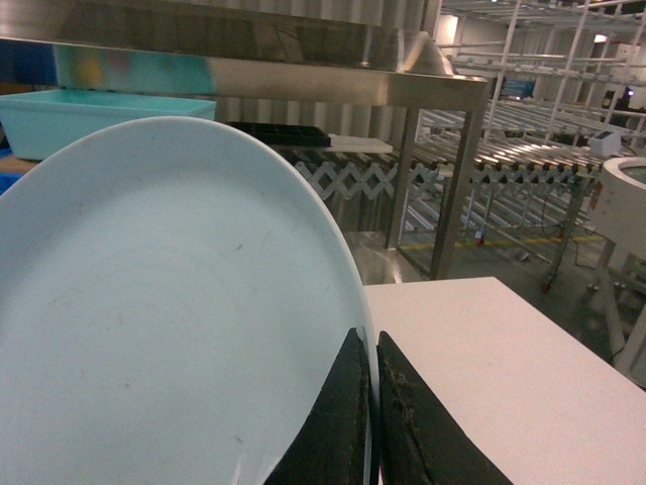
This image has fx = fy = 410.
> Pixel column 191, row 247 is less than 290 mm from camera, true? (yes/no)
Yes.
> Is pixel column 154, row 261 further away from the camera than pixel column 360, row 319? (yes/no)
Yes.
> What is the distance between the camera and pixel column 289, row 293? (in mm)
120 mm.
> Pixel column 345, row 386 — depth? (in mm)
78 mm.
